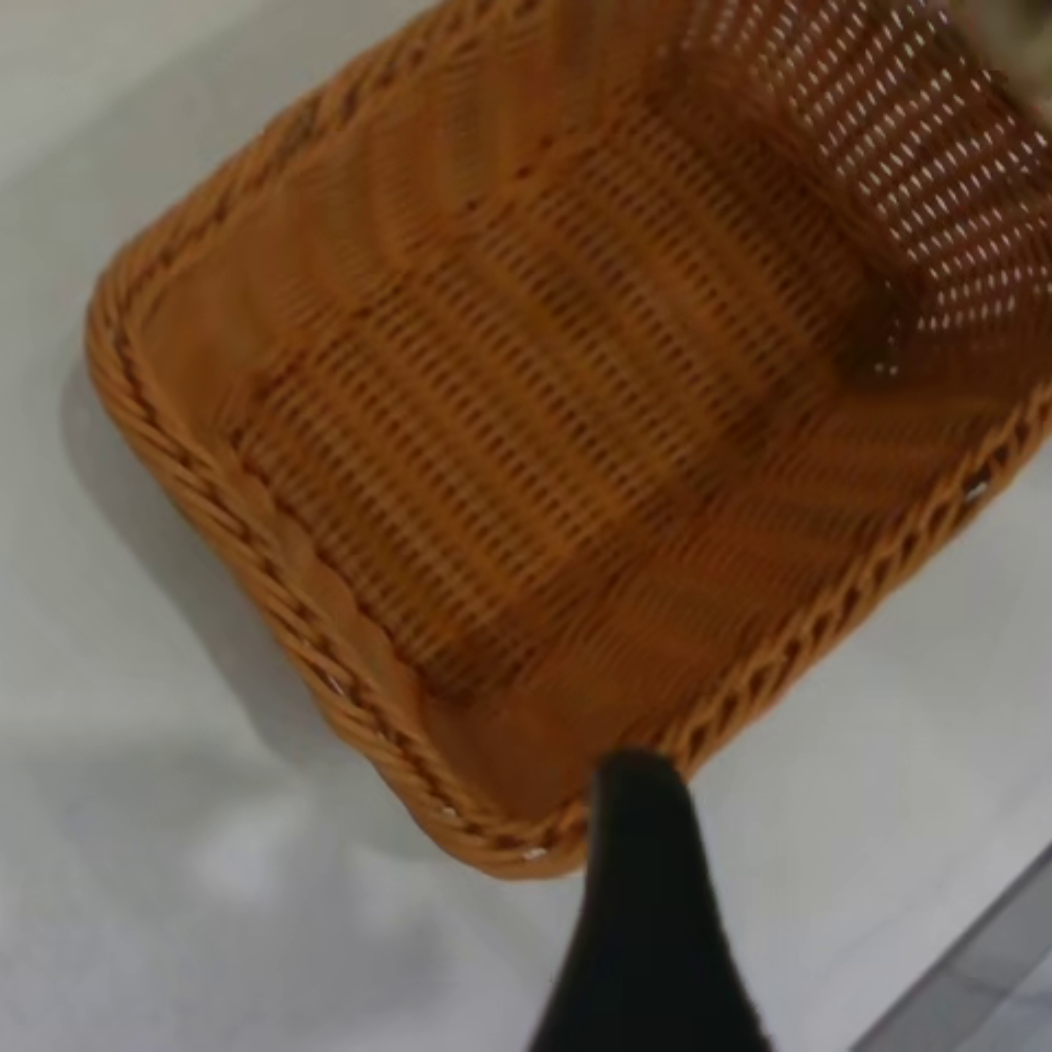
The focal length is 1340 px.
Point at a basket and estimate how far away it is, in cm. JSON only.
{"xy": [595, 345], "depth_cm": 45.2}
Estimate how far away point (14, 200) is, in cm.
43.2
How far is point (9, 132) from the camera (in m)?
0.435
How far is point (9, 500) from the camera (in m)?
0.416
